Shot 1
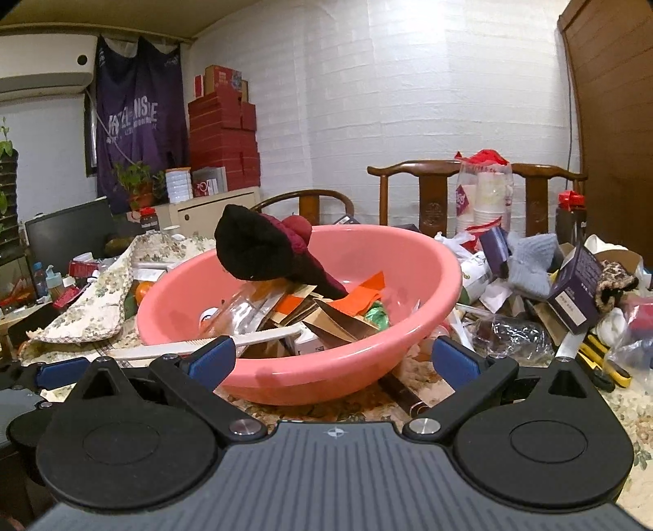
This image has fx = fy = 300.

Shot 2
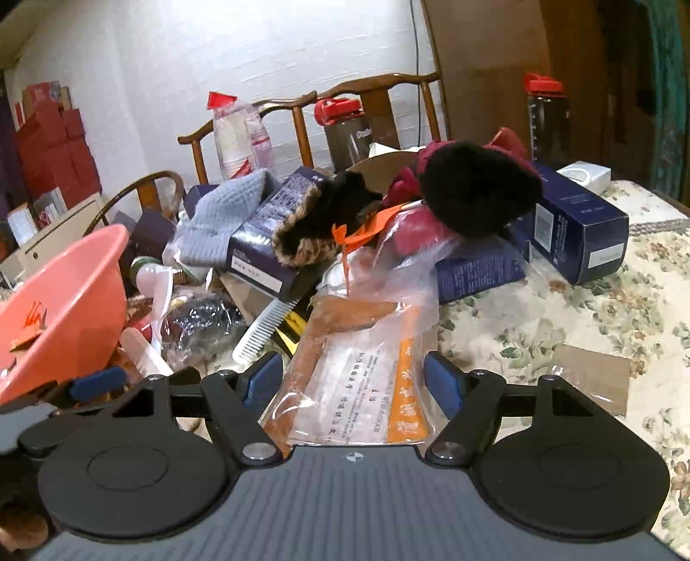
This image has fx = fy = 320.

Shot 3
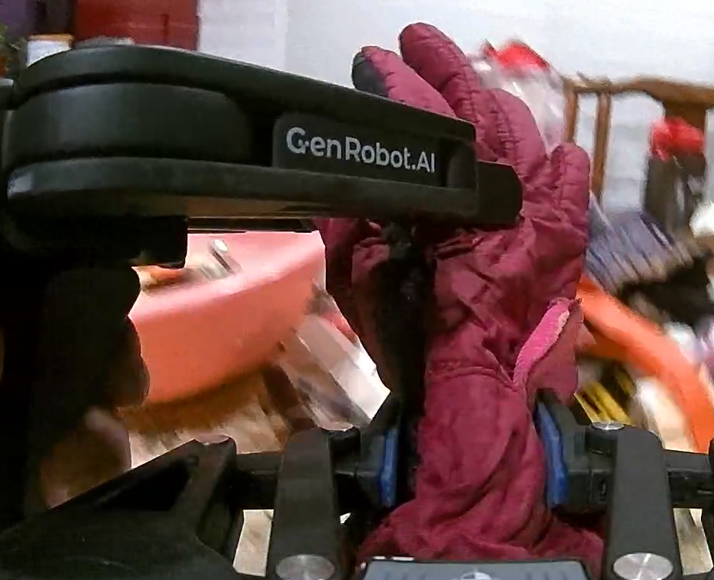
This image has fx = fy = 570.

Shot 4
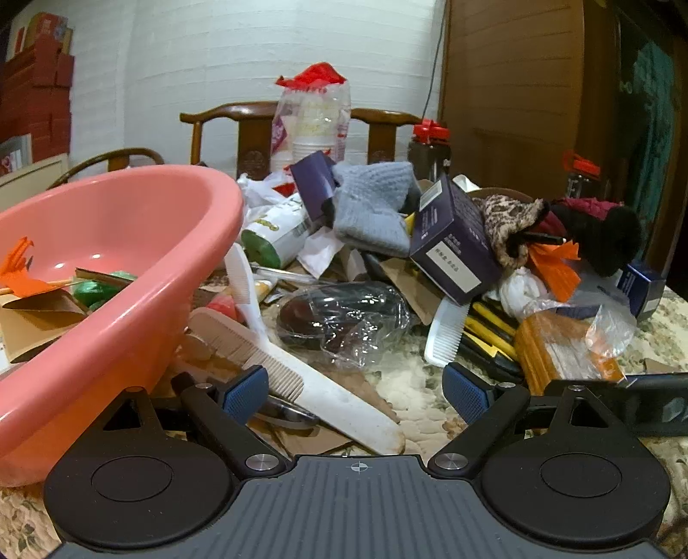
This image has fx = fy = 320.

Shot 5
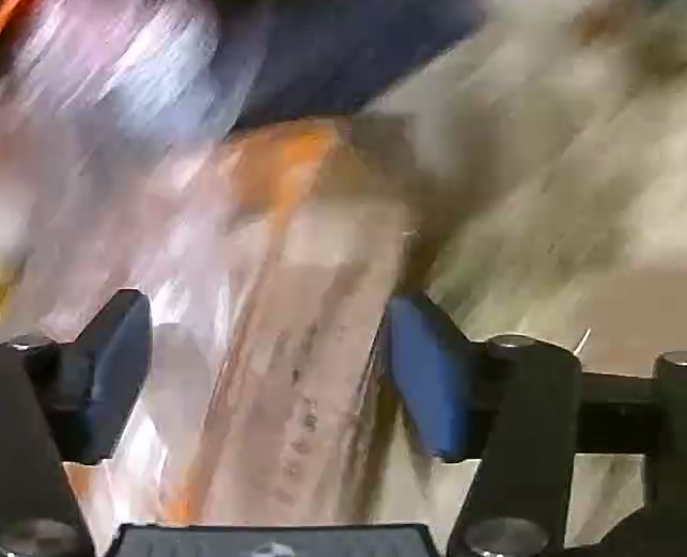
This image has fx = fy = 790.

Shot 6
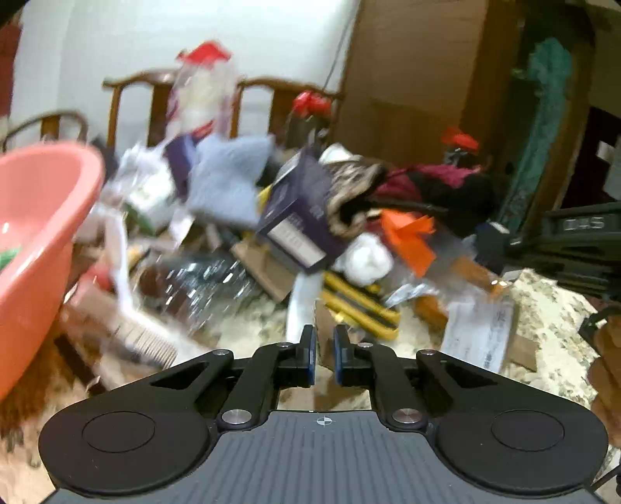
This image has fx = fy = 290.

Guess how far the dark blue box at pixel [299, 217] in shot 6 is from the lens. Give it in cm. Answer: 20.6 cm
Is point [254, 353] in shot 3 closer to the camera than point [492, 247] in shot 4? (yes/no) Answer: no
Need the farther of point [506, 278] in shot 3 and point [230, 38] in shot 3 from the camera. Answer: point [230, 38] in shot 3
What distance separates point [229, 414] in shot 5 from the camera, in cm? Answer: 13.4 cm
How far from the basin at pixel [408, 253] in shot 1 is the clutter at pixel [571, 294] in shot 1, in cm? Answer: 21.3 cm
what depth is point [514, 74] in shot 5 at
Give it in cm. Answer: 20.7 cm
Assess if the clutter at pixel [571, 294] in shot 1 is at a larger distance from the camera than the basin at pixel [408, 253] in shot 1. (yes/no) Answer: no
